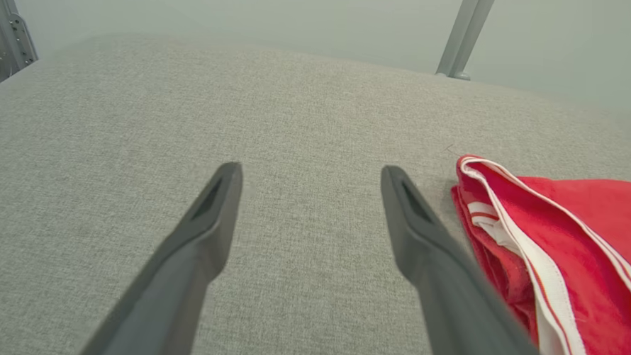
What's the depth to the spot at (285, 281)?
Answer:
Roughly 20.1 cm
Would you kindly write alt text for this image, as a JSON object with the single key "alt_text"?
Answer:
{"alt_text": "A gripper's view of a grey tabletop with a folded piece of red cloth with white trim at the right edge."}
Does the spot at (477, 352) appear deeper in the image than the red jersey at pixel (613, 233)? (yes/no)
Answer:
No
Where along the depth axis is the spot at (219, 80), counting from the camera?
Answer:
Roughly 34.6 cm
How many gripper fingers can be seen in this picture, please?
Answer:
There are two gripper fingers in view.
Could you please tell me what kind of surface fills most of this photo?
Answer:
A plain grey, fabric-like surface
